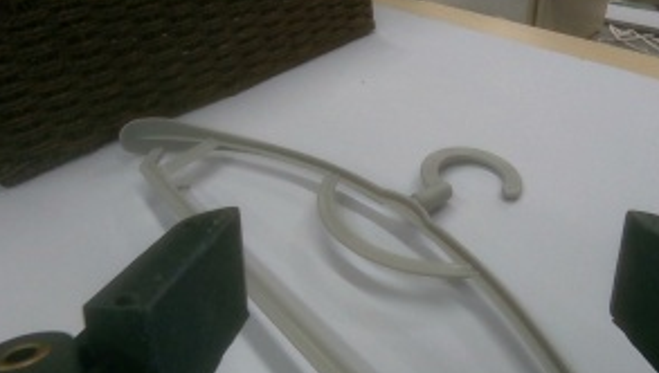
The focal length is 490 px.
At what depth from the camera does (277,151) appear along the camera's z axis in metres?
0.339

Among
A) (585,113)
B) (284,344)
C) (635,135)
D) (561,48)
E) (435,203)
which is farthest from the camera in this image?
(561,48)

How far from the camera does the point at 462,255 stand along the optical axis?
0.795ft

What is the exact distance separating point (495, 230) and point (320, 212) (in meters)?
0.101

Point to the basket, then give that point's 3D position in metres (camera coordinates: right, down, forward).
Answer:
(133, 32), at (-0.144, -0.115, 0.385)

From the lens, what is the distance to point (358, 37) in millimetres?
524

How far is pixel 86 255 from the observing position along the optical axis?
0.304 meters

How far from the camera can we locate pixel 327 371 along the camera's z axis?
213mm

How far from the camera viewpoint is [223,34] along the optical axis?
427mm

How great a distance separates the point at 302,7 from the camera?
0.467 metres

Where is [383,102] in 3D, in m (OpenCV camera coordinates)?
(0.046, -0.070, 0.409)

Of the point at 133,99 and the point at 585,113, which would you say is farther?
the point at 133,99

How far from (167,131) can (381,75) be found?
0.632ft

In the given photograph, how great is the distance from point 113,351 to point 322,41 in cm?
46.0

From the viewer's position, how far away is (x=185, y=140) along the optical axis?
1.226ft

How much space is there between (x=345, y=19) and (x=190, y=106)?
7.25 inches

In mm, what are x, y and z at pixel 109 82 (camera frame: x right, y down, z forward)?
(-163, -78, 387)

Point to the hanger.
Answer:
(381, 234)

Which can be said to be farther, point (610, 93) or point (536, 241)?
point (610, 93)
